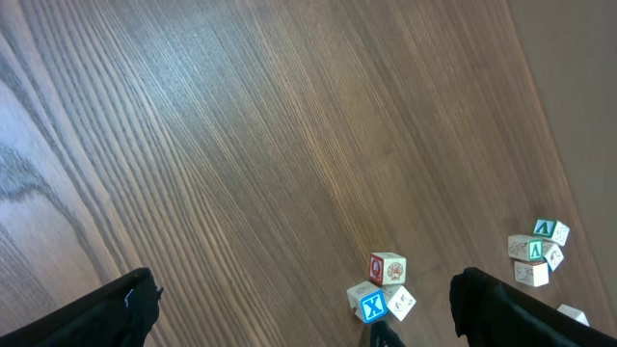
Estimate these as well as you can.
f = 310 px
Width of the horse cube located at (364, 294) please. 39 mm
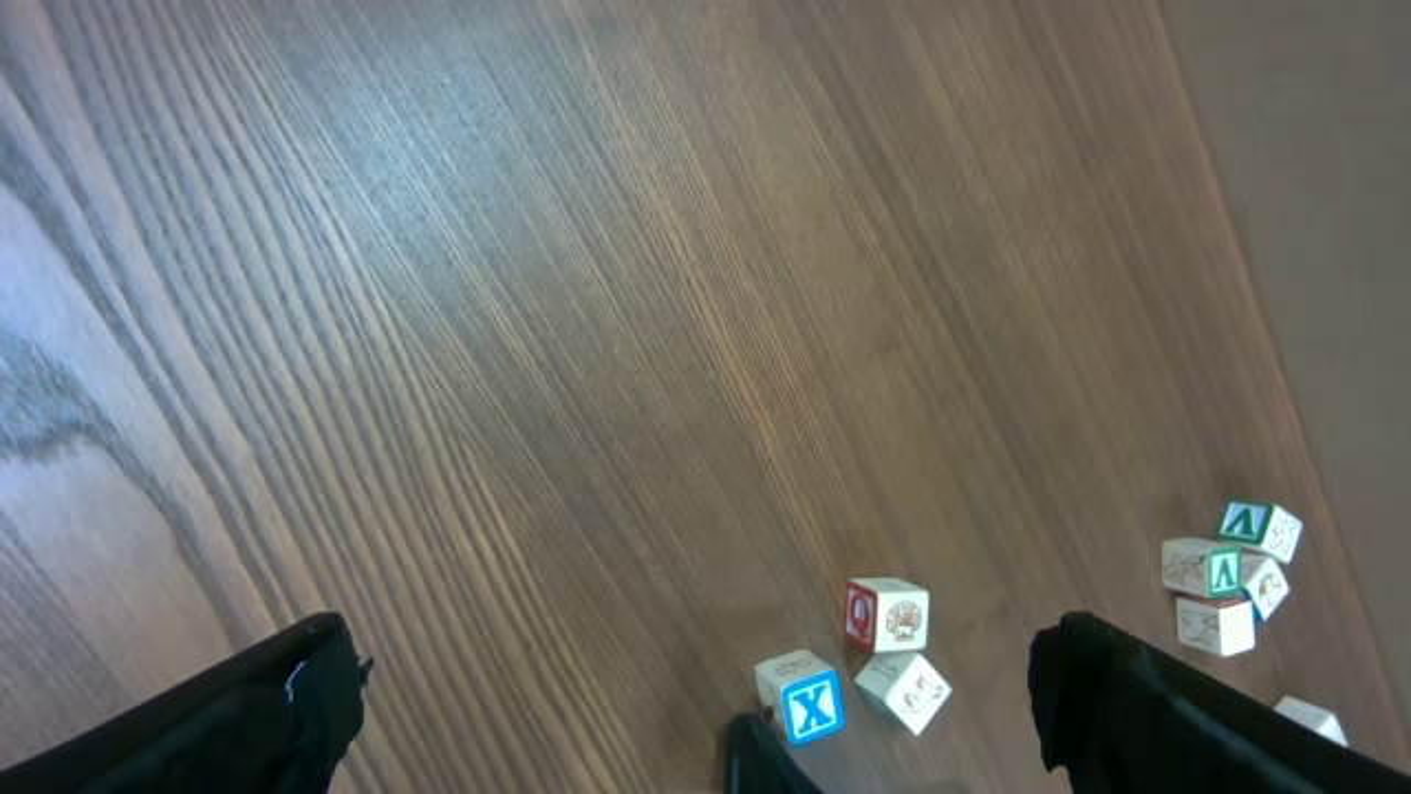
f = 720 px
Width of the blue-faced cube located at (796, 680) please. 34 mm
